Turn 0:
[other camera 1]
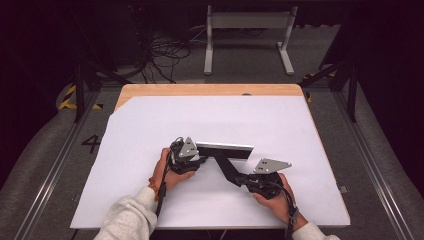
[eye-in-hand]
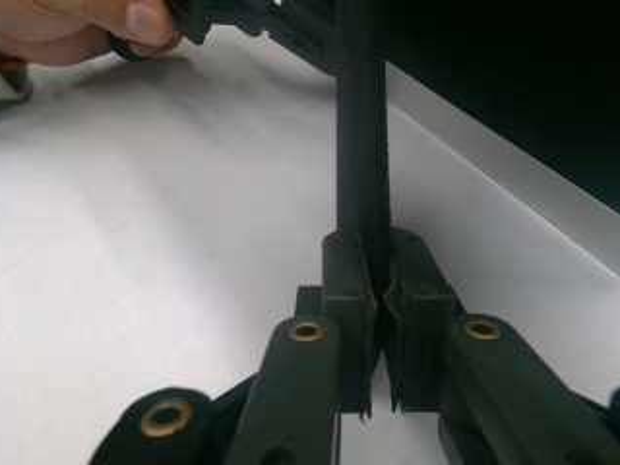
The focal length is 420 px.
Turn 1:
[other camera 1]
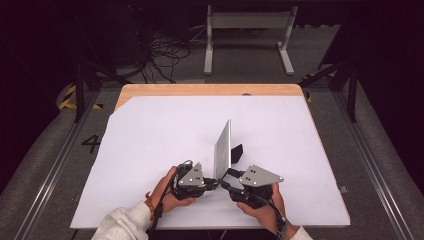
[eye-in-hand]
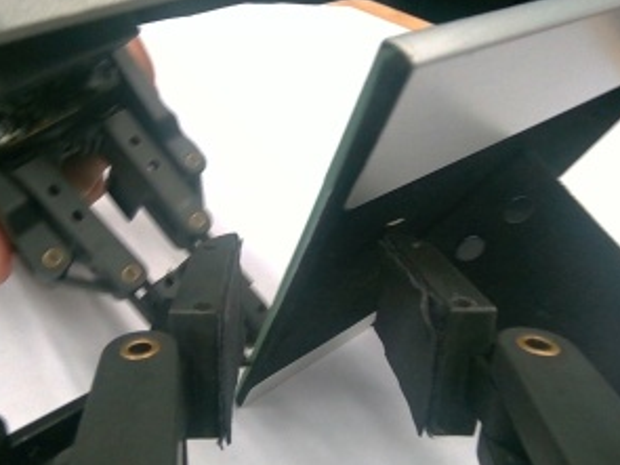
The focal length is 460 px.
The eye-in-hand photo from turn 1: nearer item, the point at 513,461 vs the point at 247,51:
the point at 513,461
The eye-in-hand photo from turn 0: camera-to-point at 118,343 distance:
14.3 centimeters
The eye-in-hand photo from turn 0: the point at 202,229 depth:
16.9 centimeters
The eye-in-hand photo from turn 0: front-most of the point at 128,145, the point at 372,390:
the point at 372,390
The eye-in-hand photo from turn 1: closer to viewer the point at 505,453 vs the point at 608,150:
the point at 505,453
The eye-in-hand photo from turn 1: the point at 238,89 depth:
36.7 centimeters
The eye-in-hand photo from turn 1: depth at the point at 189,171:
15.9 centimeters
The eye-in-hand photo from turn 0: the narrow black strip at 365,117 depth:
9.1 centimeters
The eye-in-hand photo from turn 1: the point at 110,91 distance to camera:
14.5 centimeters
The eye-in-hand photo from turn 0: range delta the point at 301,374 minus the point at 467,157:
-10.8 centimeters
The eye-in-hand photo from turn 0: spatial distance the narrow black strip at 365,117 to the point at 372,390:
7.2 centimeters
